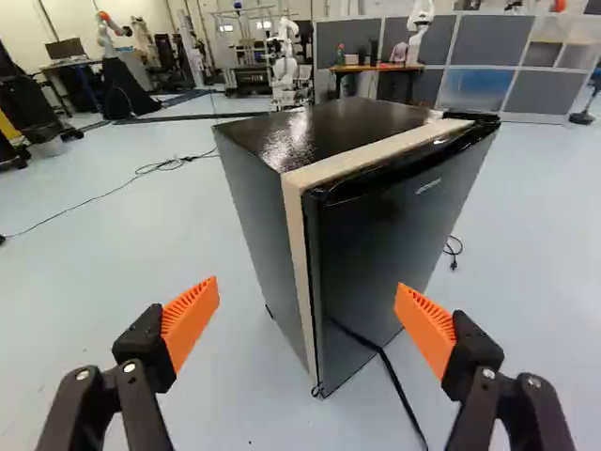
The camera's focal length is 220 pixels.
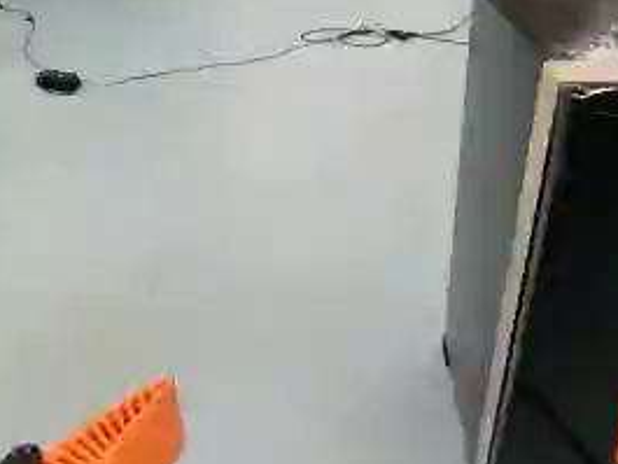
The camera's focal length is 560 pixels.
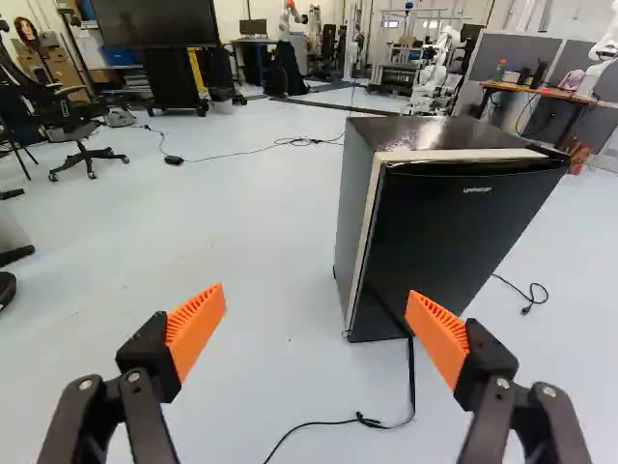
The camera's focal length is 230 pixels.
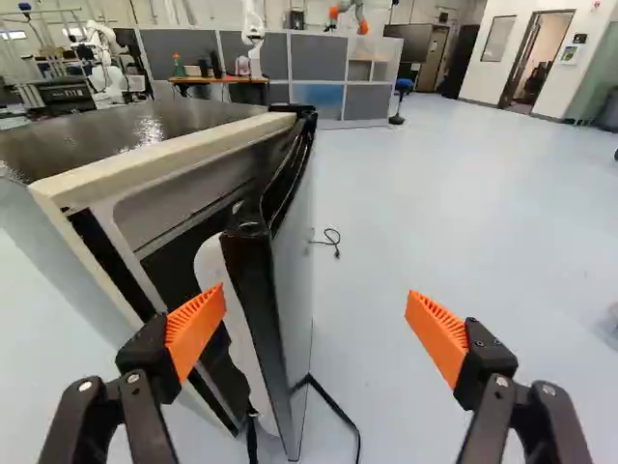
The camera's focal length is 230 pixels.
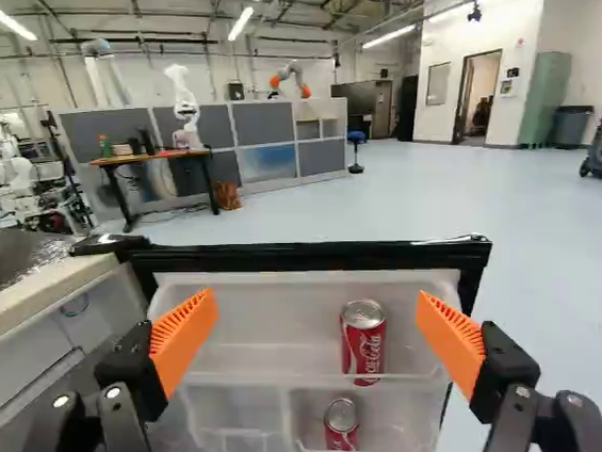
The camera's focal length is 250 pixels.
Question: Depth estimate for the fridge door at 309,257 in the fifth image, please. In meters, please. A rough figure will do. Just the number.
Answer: 0.3

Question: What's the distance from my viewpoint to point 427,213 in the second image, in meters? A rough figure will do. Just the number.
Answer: 1.7

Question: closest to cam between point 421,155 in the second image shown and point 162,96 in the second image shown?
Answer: point 421,155 in the second image shown

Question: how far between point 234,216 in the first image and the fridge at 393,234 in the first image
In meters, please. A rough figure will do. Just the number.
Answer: 1.4

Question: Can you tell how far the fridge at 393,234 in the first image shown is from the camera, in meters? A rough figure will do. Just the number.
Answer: 0.4

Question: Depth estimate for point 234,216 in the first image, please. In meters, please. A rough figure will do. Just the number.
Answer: 1.6

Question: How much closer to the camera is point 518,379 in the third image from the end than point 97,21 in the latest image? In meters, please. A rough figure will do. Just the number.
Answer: 5.3

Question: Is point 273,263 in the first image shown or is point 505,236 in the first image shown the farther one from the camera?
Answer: point 505,236 in the first image shown

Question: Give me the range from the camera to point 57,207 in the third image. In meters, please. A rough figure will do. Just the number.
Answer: 1.7

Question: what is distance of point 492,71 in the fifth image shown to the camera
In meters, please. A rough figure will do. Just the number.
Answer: 5.9

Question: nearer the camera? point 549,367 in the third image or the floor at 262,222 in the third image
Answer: point 549,367 in the third image

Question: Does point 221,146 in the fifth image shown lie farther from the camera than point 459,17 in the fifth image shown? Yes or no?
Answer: no

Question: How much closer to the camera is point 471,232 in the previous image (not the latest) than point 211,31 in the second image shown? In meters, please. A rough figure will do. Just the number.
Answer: 1.7

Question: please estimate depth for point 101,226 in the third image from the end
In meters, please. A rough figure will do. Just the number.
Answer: 1.6

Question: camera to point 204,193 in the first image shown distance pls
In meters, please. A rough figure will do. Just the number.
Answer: 1.9

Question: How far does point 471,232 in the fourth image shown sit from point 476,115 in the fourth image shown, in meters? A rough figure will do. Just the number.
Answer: 5.4

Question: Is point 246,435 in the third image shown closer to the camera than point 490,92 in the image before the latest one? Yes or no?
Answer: yes

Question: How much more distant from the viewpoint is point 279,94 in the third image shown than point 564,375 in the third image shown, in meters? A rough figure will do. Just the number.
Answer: 4.4

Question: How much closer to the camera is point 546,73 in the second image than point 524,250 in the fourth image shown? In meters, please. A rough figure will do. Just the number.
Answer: 0.9

